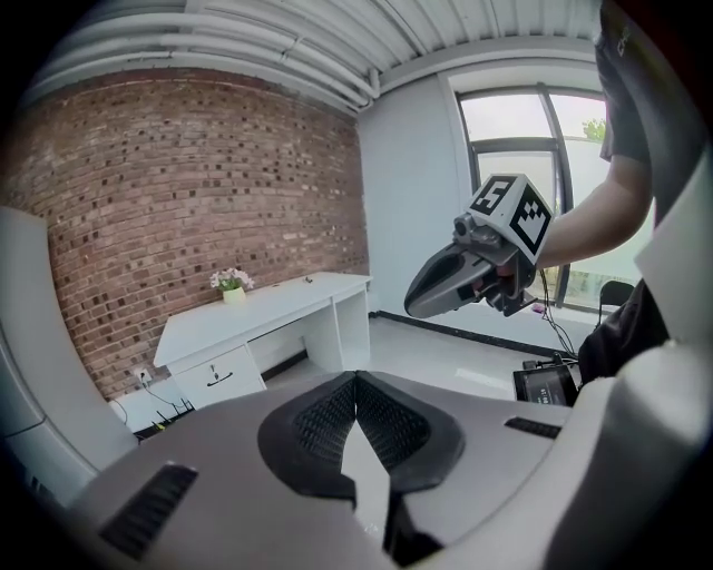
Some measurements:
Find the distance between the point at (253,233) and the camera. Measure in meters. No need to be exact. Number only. 1.1
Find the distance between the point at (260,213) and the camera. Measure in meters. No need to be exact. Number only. 1.1
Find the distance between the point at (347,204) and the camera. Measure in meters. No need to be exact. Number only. 1.7
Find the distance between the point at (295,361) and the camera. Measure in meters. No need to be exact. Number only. 1.4
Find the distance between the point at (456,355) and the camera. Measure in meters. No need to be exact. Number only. 1.4
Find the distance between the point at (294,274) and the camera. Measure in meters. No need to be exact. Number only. 1.4
